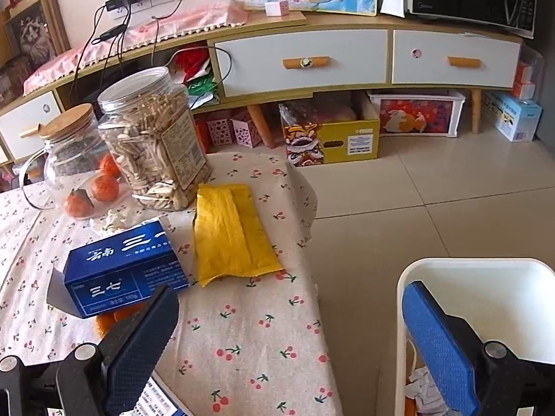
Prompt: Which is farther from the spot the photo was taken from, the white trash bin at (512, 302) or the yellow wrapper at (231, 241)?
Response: white trash bin

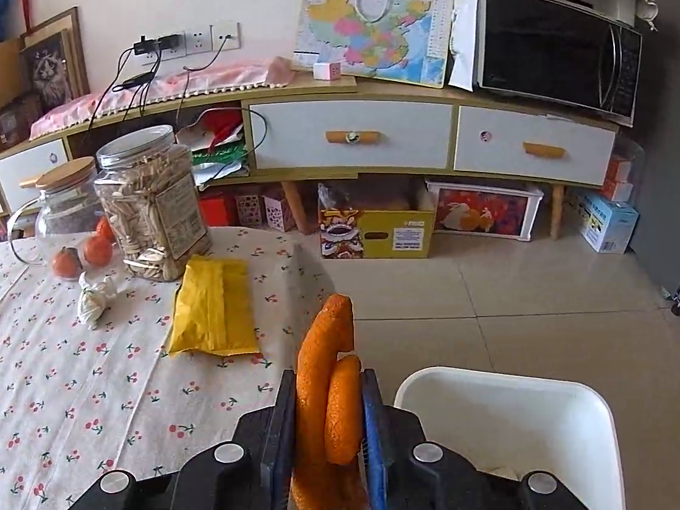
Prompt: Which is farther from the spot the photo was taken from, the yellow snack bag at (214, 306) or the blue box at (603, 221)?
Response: blue box

